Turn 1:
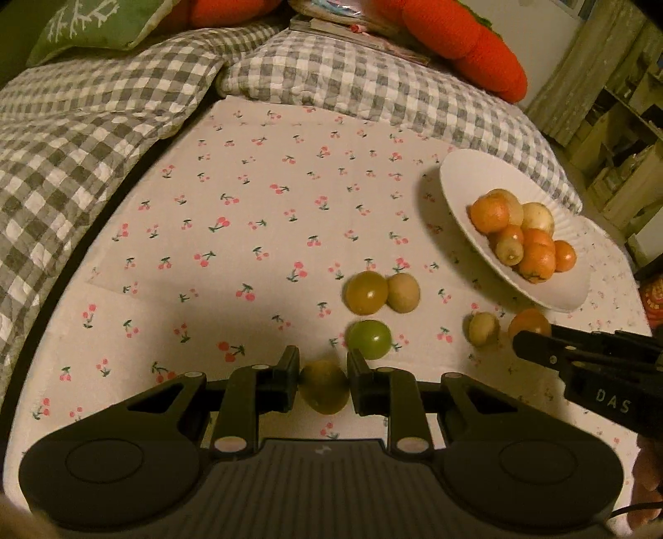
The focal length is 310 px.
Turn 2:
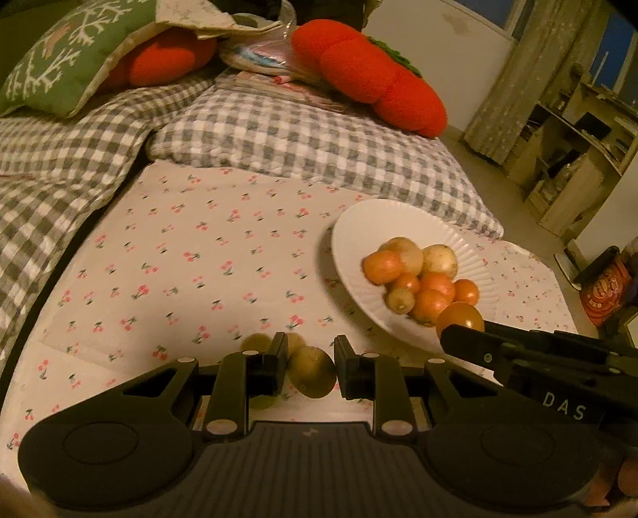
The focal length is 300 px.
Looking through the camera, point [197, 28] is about 0.363 meters away.
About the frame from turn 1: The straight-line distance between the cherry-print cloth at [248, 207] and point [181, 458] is 0.231 meters.
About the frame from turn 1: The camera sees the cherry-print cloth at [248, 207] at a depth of 0.256 meters.
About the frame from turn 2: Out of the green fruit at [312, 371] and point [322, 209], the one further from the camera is point [322, 209].
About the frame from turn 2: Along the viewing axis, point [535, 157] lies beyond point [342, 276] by 1.448 meters.
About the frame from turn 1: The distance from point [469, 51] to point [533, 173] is 0.226 meters.
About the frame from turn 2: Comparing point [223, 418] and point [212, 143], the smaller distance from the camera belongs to point [223, 418].
